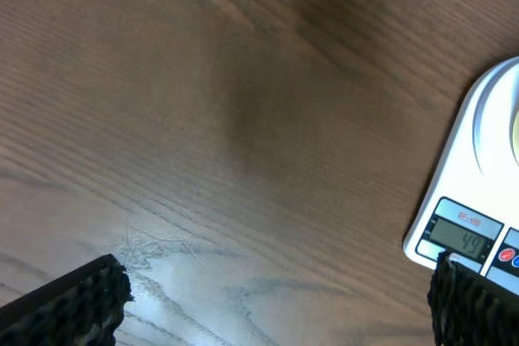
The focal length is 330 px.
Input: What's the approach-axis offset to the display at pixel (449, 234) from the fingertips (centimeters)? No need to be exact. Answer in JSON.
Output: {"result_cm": 16}
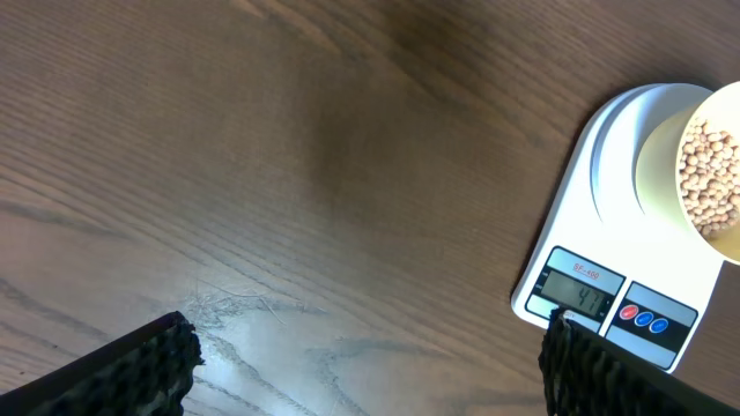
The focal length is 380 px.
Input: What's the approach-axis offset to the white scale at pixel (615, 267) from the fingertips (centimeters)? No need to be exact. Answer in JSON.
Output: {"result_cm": 17}
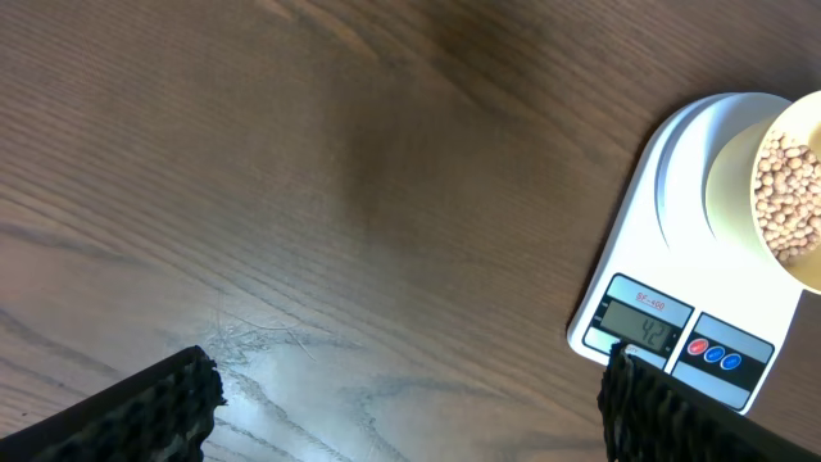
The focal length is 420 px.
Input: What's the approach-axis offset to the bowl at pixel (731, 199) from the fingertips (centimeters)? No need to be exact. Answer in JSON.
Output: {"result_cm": 15}
